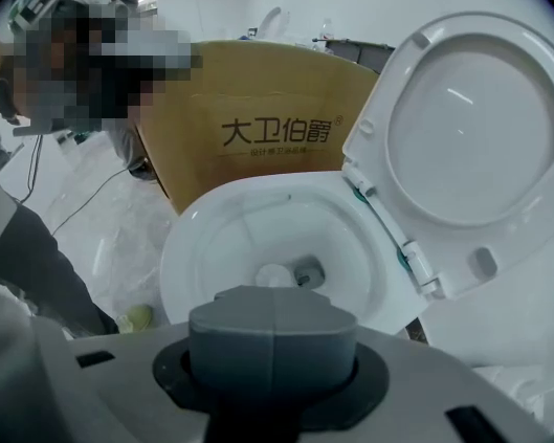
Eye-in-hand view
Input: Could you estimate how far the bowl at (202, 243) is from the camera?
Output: Close to 10.4 in.
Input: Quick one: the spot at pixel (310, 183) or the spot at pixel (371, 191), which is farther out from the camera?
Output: The spot at pixel (310, 183) is the farther one.
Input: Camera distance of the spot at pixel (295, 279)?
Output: Depth: 17.5 in.
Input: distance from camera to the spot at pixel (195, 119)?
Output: The camera is 13.6 in from the spot at pixel (195, 119).
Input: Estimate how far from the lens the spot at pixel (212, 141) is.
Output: Close to 16.0 in.
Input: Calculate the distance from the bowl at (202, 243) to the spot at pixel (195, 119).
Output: I'd say 12.6 in.
